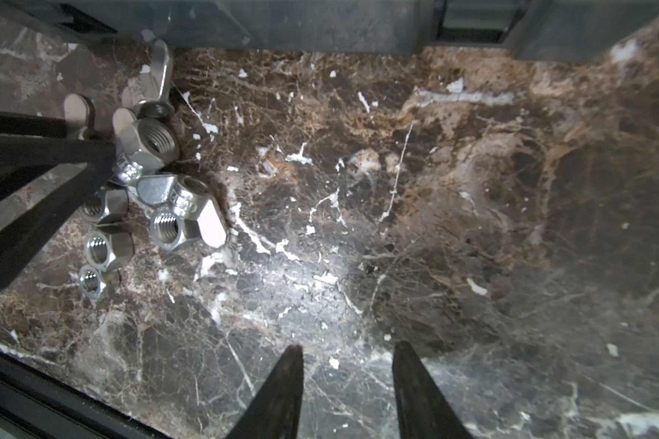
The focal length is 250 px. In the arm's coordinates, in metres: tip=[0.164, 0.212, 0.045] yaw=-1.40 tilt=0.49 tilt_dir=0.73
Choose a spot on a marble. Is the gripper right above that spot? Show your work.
Marble: at (462, 200)
Spot straight below the gripper: (365, 314)
Error right in the picture ≈ 0.045 m
Error up in the picture ≈ 0.055 m
Picture right, in the arm's axes = (cos(yaw), sin(yaw)) = (cos(-1.40), sin(-1.40)) = (0.170, -0.985)
Picture up, in the arm's axes = (-sin(yaw), cos(yaw)) = (0.985, 0.170)
Move = error right × picture right + error up × picture up = 0.045 × (0.170, -0.985) + 0.055 × (0.985, 0.170) = (0.062, -0.035) m
New position = tip + move = (0.164, 0.212) + (0.062, -0.035) = (0.226, 0.177) m
Distance to move = √(0.062² + (-0.035)²) = 0.071 m
Lined up (within 0.02 m)? 0.071 ≥ 0.02, so no
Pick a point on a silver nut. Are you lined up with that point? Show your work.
Silver nut: at (108, 245)
Spot straight below the gripper: (365, 314)
Error right in the picture ≈ -0.156 m
Error up in the picture ≈ 0.029 m
Picture right, in the arm's axes = (cos(yaw), sin(yaw)) = (cos(-1.40), sin(-1.40)) = (0.170, -0.985)
Picture up, in the arm's axes = (-sin(yaw), cos(yaw)) = (0.985, 0.170)
Move = error right × picture right + error up × picture up = -0.156 × (0.170, -0.985) + 0.029 × (0.985, 0.170) = (0.002, 0.159) m
New position = tip + move = (0.164, 0.212) + (0.002, 0.159) = (0.166, 0.371) m
Distance to move = √(0.002² + 0.159²) = 0.159 m
Lined up (within 0.02 m)? 0.159 ≥ 0.02, so no
